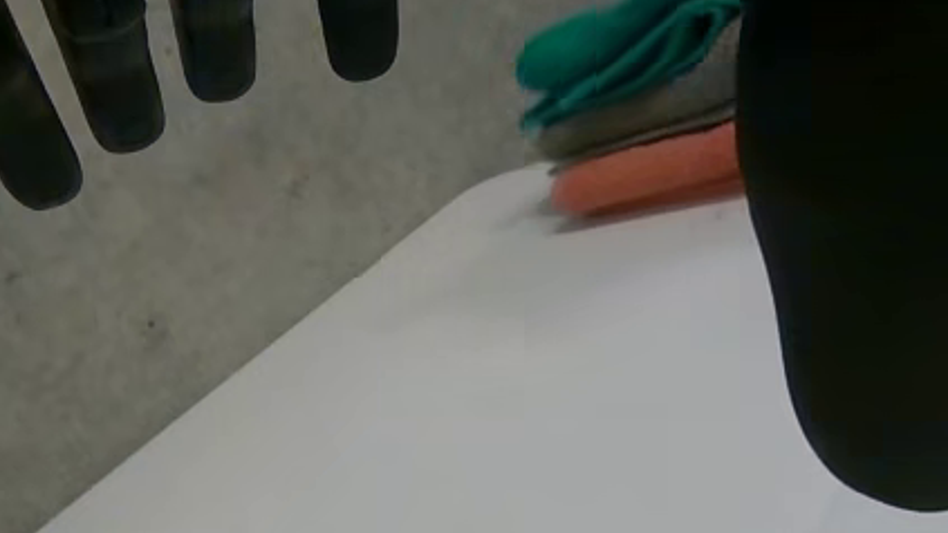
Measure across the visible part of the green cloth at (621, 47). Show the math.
True size ≈ 6.3 cm
Edge pixels: (594, 10), (649, 86)
Apparent size = √((649 − 594)² + (86 − 10)²) = 94 px
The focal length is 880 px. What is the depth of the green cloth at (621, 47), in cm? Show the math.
Distance = focal length × true size ÷ apparent size = 880 × 6.3 ÷ 94 = 59.0 cm
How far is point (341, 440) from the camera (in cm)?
54.1
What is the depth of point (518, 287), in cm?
63.0
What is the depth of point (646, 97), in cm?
59.3
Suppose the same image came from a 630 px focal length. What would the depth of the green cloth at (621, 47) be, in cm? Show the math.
Distance = focal length × true size ÷ apparent size = 630 × 6.3 ÷ 94 = 42.2 cm
